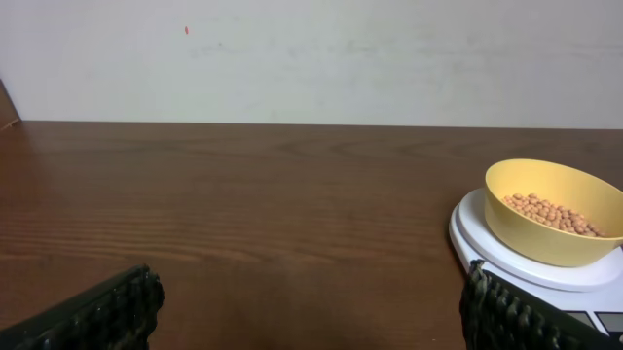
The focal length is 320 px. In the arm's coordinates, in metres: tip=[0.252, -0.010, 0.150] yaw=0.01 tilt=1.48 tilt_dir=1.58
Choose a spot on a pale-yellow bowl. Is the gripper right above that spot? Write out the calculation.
Pale-yellow bowl: pixel (545, 242)
Going straight down, the gripper lands: below the picture
Offset right in the picture ≈ 0.188 m
Offset up in the picture ≈ 0.124 m
Picture right, in the arm's axes = (cos(yaw), sin(yaw)) = (cos(0.01), sin(0.01)) = (1.000, 0.010)
Picture up, in the arm's axes = (-sin(yaw), cos(yaw)) = (-0.010, 1.000)
Move = offset right · picture right + offset up · picture up = 0.188 · (1.000, 0.010) + 0.124 · (-0.010, 1.000) = (0.187, 0.126) m
New position = tip + move = (0.252, -0.010) + (0.187, 0.126) = (0.439, 0.116) m
Length of the move = √(0.187² + 0.126²) = 0.225 m
Lined up (within 0.02 m)? 0.225 ≥ 0.02, so no
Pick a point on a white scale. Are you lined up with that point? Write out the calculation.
White scale: pixel (470, 228)
Going straight down, the gripper lands: below the picture
Offset right in the picture ≈ 0.151 m
Offset up in the picture ≈ 0.165 m
Picture right, in the arm's axes = (cos(yaw), sin(yaw)) = (cos(0.01), sin(0.01)) = (1.000, 0.010)
Picture up, in the arm's axes = (-sin(yaw), cos(yaw)) = (-0.010, 1.000)
Move = offset right · picture right + offset up · picture up = 0.151 · (1.000, 0.010) + 0.165 · (-0.010, 1.000) = (0.149, 0.167) m
New position = tip + move = (0.252, -0.010) + (0.149, 0.167) = (0.401, 0.157) m
Length of the move = √(0.149² + 0.167²) = 0.224 m
Lined up (within 0.02 m)? 0.224 ≥ 0.02, so no
